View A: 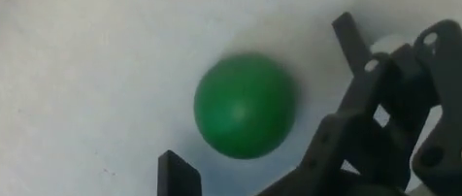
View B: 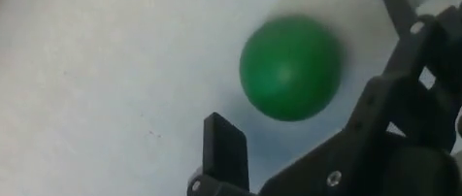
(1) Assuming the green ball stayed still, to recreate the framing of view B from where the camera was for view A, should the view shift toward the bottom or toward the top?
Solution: toward the bottom
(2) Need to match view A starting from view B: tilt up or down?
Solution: up
